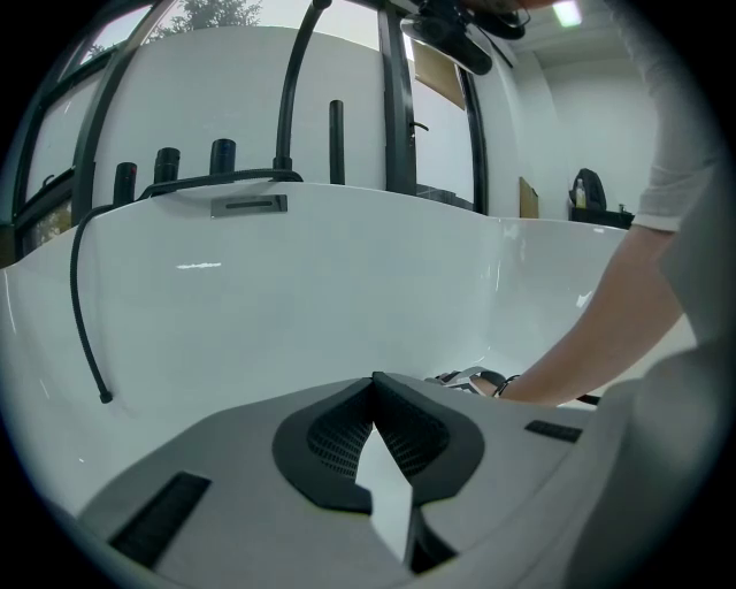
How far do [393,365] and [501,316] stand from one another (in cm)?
45.5

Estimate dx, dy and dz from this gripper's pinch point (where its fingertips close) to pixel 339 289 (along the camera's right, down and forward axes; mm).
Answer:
(-58, -62, 175)

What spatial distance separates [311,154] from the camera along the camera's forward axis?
0.62 meters

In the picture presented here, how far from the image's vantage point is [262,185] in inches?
8.07

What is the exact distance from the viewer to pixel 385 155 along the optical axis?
76.8 centimetres

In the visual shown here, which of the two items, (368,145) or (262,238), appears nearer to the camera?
(262,238)

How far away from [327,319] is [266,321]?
0.10 m

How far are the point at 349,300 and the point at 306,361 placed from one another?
0.13 m

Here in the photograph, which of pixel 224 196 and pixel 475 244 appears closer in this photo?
pixel 224 196

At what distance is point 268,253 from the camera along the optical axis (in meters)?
0.22

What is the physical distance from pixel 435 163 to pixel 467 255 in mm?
843

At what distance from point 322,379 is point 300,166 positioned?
0.80 m

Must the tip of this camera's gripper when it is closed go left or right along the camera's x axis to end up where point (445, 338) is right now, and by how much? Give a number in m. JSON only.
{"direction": "right", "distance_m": 0.204}

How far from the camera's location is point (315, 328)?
273mm

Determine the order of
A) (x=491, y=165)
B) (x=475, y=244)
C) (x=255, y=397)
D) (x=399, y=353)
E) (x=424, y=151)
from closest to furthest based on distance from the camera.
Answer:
(x=255, y=397) → (x=399, y=353) → (x=475, y=244) → (x=424, y=151) → (x=491, y=165)

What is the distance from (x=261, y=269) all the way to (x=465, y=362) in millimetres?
640

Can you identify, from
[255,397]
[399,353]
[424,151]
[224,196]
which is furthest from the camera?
[424,151]

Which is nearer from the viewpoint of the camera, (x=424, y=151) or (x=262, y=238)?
(x=262, y=238)

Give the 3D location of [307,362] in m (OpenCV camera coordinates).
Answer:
(-0.105, 0.115, 0.272)

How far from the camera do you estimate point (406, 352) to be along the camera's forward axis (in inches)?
15.19

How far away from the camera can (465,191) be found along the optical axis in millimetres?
1083

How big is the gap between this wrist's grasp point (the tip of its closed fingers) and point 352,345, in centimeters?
20.9

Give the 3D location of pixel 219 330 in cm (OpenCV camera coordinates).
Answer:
(-21.6, 5.2, 20.0)

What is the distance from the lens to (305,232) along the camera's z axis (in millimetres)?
246

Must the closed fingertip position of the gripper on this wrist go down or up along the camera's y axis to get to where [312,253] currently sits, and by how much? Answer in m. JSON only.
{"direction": "up", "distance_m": 0.116}

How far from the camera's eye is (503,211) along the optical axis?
1071mm

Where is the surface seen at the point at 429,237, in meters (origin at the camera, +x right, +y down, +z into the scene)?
(0.136, -0.130, 0.373)
